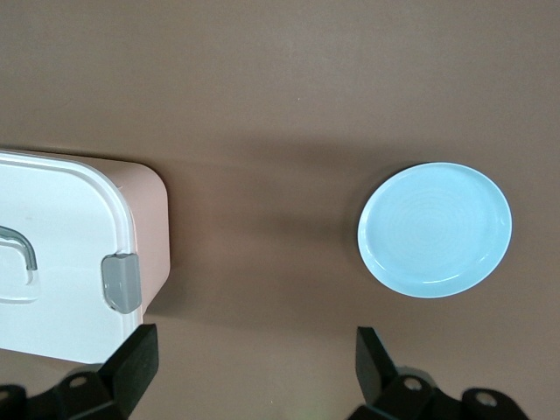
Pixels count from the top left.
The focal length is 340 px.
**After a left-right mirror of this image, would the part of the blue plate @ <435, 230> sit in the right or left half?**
left

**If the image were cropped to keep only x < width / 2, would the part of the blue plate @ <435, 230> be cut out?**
yes

